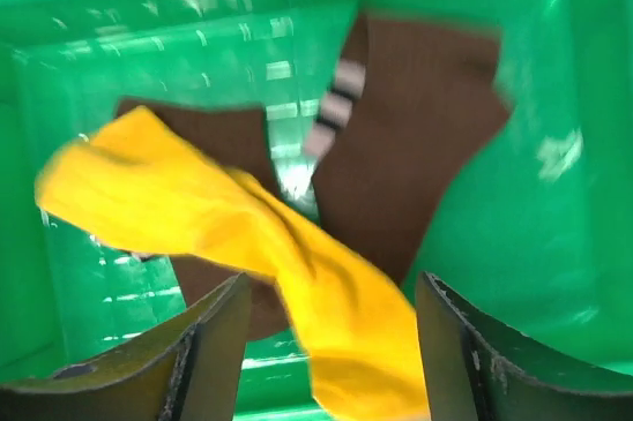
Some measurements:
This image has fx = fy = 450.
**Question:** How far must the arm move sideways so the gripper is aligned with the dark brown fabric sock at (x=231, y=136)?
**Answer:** 64mm left

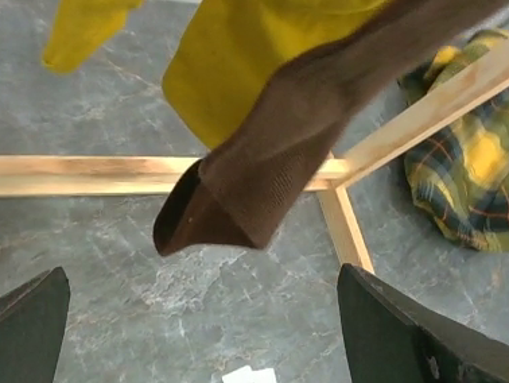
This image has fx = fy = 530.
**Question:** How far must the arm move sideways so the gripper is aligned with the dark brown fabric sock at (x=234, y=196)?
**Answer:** 10mm right

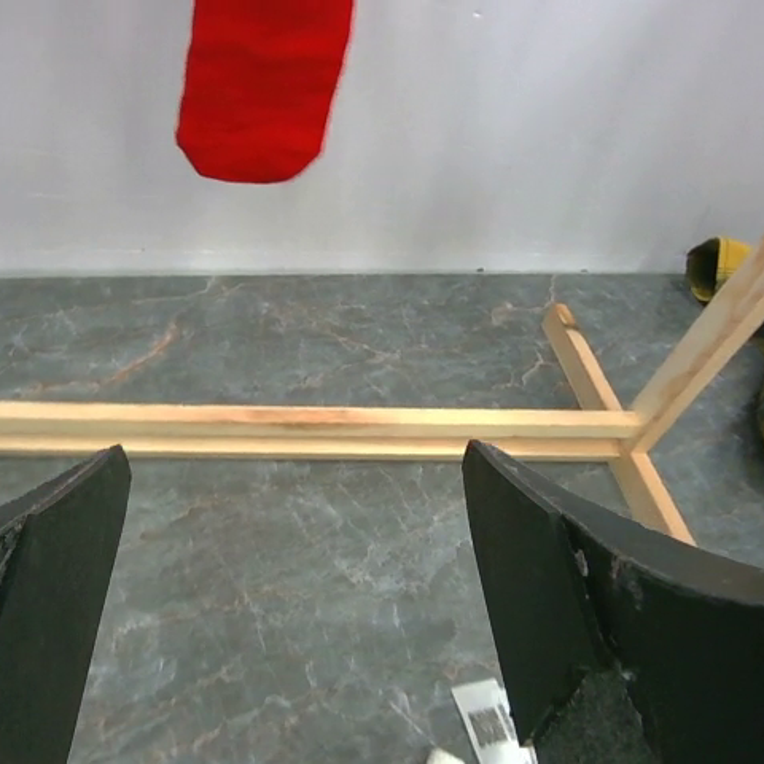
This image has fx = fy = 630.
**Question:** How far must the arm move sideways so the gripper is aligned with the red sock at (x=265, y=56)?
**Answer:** 15mm left

